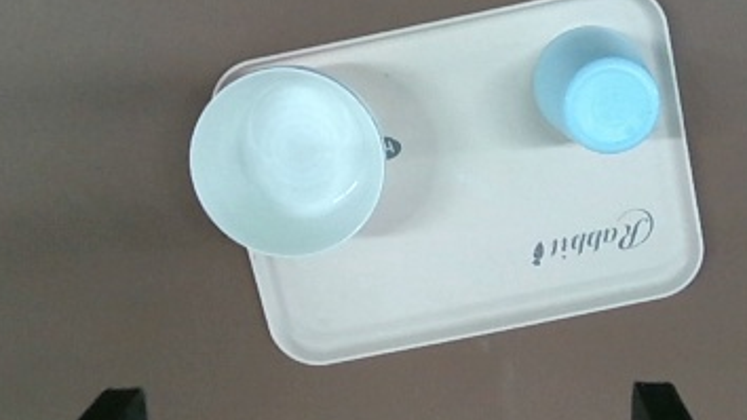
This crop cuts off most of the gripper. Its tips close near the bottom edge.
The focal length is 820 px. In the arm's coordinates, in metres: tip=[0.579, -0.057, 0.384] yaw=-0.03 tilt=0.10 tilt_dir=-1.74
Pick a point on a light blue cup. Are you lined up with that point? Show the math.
Light blue cup: at (596, 91)
Going straight down, the gripper lands at: (438, 73)
Gap right in the image: about 0.091 m
Gap up in the image: about 0.003 m
Image right, in the arm's axes = (cos(yaw), sin(yaw)) = (cos(-0.03), sin(-0.03)) = (1.000, -0.030)
Image up, in the arm's axes = (-sin(yaw), cos(yaw)) = (0.030, 1.000)
Move = gap right * image right + gap up * image up = 0.091 * (1.000, -0.030) + 0.003 * (0.030, 1.000) = (0.091, 0.000) m
Target = tip + move = (0.579, -0.057) + (0.091, 0.000) = (0.670, -0.057) m
Length of the move = sqrt(0.091^2 + 0.000^2) = 0.091 m
Lined up (within 0.02 m)? 0.091 >= 0.02, so no
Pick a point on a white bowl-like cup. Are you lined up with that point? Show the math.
White bowl-like cup: at (285, 144)
Going straight down, the gripper lands at: (438, 73)
Gap right in the image: about -0.101 m
Gap up in the image: about -0.043 m
Image right, in the arm's axes = (cos(yaw), sin(yaw)) = (cos(-0.03), sin(-0.03)) = (1.000, -0.030)
Image up, in the arm's axes = (-sin(yaw), cos(yaw)) = (0.030, 1.000)
Move = gap right * image right + gap up * image up = -0.101 * (1.000, -0.030) + (-0.043) * (0.030, 1.000) = (-0.102, -0.040) m
Target = tip + move = (0.579, -0.057) + (-0.102, -0.040) = (0.477, -0.097) m
Length of the move = sqrt((-0.102)^2 + (-0.040)^2) = 0.110 m
Lined up (within 0.02 m)? 0.110 >= 0.02, so no
